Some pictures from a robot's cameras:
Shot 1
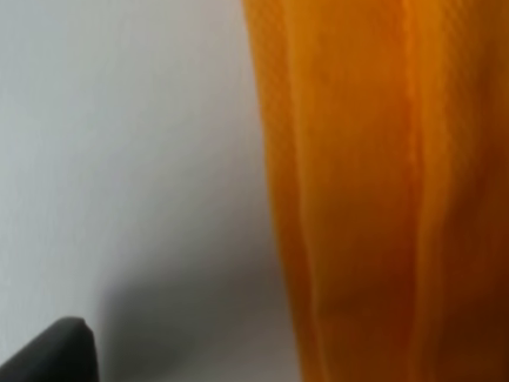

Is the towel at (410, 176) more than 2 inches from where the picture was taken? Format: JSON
{"result": true}

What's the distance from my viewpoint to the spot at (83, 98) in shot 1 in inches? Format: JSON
{"result_in": 4.7}

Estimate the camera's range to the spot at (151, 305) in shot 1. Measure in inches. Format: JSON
{"result_in": 5.0}

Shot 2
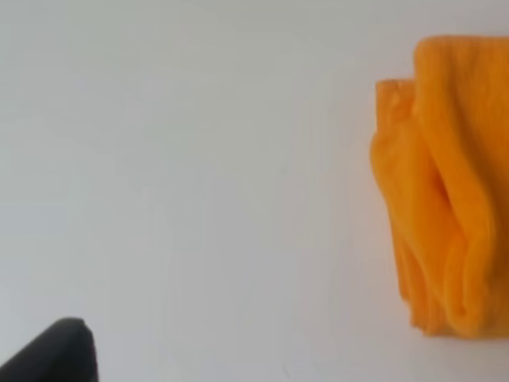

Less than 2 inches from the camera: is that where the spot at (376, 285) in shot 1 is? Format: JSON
{"result": false}

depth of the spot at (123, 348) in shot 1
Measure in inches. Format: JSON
{"result_in": 5.0}

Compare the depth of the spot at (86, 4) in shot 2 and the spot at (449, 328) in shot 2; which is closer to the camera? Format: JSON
{"result": "spot at (449, 328) in shot 2"}

